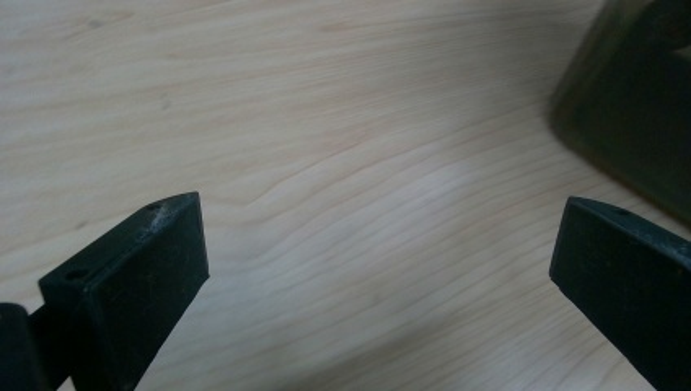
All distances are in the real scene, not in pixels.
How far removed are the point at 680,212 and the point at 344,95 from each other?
163mm

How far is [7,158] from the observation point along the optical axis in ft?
0.527

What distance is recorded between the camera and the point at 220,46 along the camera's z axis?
20.7 centimetres

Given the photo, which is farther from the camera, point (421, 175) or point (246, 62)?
point (246, 62)

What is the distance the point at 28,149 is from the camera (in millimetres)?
164

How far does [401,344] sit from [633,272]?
0.265ft

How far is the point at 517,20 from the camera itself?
0.230 m

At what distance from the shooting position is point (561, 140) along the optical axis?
0.176 metres

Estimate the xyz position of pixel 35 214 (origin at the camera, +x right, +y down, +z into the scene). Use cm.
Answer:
(-13.0, 0.8, 14.7)

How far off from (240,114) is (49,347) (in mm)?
141

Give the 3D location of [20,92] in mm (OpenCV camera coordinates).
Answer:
(-169, -54, 182)

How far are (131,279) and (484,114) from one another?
17.5cm

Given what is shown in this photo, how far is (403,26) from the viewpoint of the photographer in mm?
222

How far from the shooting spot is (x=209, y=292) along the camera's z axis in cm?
13.4

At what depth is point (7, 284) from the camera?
13.3cm

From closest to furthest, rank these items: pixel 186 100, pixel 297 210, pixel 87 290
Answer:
pixel 87 290
pixel 297 210
pixel 186 100

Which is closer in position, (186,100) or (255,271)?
(255,271)

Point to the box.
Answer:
(631, 105)
